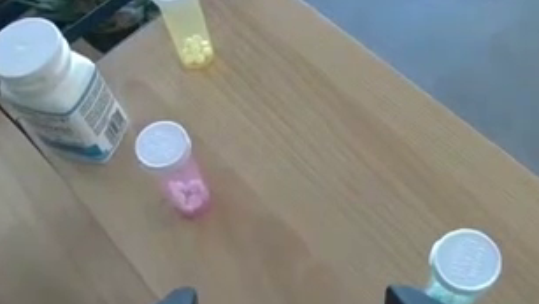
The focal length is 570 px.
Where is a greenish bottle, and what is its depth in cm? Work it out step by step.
Location: (464, 269)
Endpoints: (431, 252), (494, 282)
Apparent span = √((494 - 431)² + (282 - 252)²) = 70 px
Actual span ≈ 2.7 cm
Distance from the camera = focal length · actual span / apparent span = 570 · 2.7 / 70 = 22.0 cm
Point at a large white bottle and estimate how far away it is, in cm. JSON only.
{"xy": [57, 85], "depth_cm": 29.2}
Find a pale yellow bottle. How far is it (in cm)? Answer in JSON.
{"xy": [181, 18], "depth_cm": 33.4}
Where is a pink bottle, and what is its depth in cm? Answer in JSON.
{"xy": [169, 171], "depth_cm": 27.6}
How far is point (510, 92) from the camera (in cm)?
140.9
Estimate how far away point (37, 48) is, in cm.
28.5
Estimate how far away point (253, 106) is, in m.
0.351
